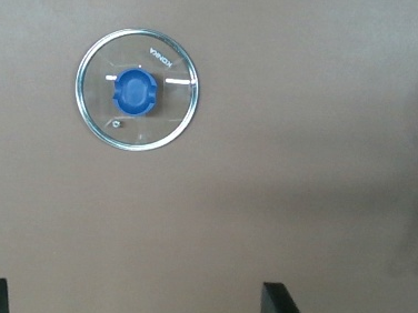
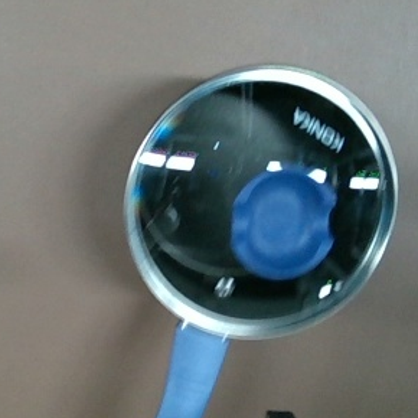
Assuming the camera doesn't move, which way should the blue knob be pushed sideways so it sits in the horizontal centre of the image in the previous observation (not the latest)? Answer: right
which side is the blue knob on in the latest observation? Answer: right
